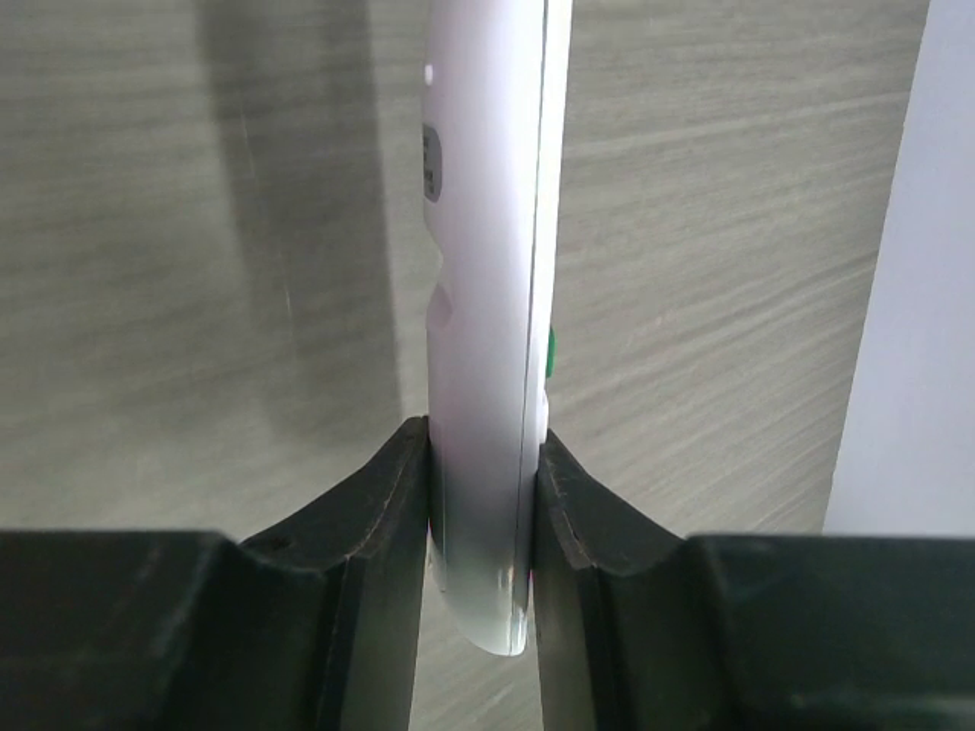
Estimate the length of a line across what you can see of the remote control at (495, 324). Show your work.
True span ~ 2.2 cm
Opposite edges: (428, 321), (549, 328)
Span in pixels = sqrt((549 - 428)**2 + (328 - 321)**2) = 121 px
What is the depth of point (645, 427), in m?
0.260
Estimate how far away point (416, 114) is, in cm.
15.9
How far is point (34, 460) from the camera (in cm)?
13.3
